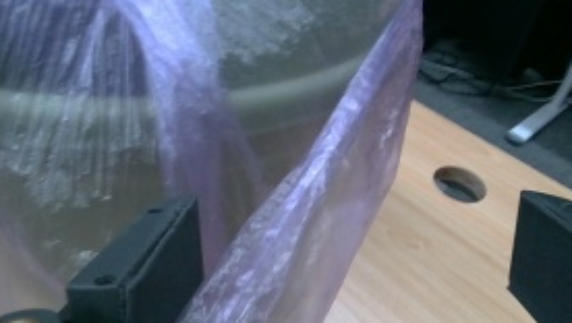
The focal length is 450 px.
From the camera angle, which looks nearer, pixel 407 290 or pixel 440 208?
pixel 407 290

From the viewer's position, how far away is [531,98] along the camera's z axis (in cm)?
181.8

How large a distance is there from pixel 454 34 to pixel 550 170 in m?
0.91

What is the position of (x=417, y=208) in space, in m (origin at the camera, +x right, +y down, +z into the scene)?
(0.112, 0.040, 0.374)

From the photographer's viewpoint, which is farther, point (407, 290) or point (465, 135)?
point (465, 135)

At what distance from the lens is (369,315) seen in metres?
0.29

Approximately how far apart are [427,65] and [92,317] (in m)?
2.04

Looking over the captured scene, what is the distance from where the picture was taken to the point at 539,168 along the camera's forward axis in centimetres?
148.2

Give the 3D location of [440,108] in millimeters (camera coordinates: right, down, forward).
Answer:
(595, -203, 1704)

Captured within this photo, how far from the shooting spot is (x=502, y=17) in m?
1.67

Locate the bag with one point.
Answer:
(295, 247)

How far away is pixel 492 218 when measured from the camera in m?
0.37

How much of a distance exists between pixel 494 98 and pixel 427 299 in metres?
1.71

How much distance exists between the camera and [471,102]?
1768mm

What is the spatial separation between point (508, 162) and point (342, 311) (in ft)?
0.83

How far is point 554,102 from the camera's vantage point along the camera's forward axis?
1722mm

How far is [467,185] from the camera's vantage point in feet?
1.34
